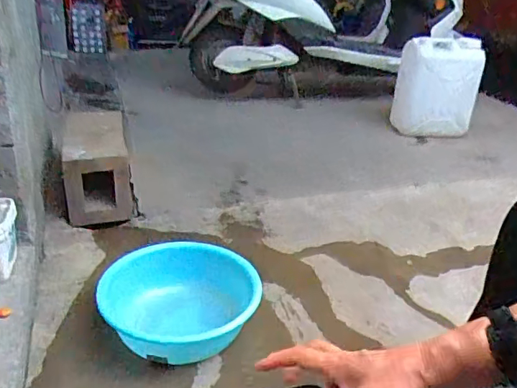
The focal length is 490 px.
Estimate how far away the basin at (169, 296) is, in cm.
117.9
